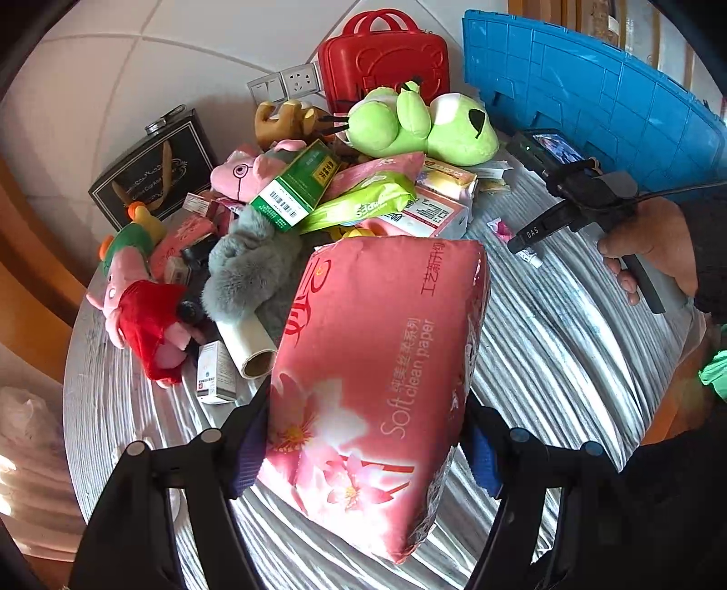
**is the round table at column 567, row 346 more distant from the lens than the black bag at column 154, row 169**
no

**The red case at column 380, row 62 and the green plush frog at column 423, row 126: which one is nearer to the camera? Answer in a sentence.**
In the depth comparison of the red case at column 380, row 62 and the green plush frog at column 423, row 126, the closer one is the green plush frog.

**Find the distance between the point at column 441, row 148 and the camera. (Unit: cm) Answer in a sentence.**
The estimated depth of the point at column 441, row 148 from the camera is 30.4 centimetres.

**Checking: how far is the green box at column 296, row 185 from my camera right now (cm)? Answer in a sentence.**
The green box at column 296, row 185 is at a depth of 26.5 centimetres.

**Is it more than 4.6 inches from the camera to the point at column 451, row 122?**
yes

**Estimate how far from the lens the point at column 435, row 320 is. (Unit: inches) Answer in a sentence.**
From the lens, the point at column 435, row 320 is about 3.5 inches away.

